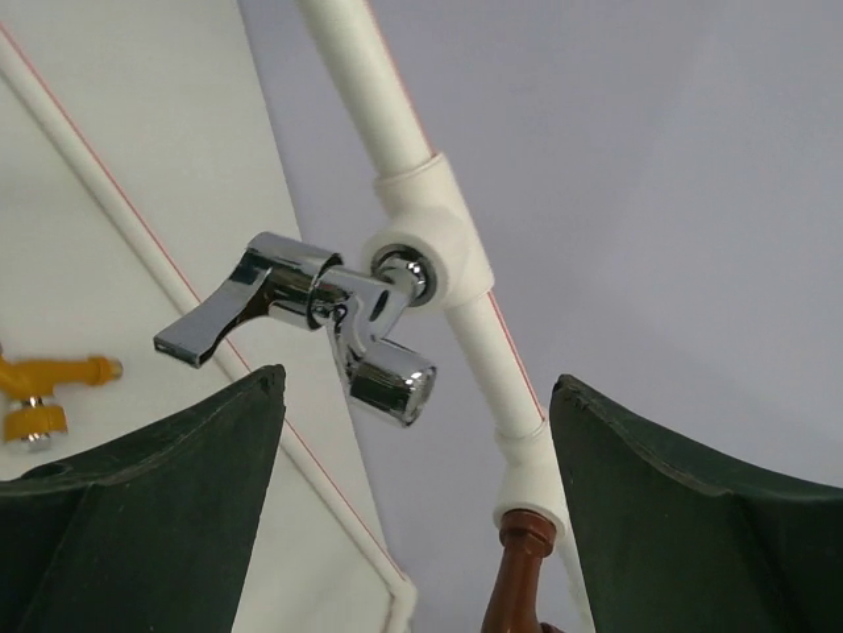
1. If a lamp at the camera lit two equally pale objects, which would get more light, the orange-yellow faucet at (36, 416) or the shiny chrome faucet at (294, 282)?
the shiny chrome faucet
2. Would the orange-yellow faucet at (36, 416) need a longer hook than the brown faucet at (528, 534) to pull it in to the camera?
yes
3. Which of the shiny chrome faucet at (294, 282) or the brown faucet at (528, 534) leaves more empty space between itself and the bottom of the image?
the shiny chrome faucet
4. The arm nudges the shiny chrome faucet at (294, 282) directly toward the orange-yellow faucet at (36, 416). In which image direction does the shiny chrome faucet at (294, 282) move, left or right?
left
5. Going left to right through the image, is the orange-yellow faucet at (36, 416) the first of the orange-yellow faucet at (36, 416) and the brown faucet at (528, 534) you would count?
yes
